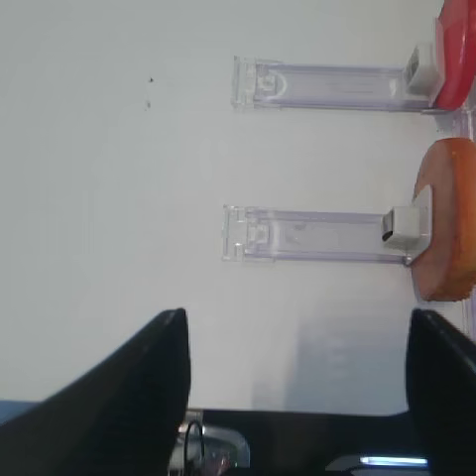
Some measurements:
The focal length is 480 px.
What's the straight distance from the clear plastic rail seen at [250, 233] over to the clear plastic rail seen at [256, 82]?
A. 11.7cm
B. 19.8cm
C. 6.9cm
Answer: A
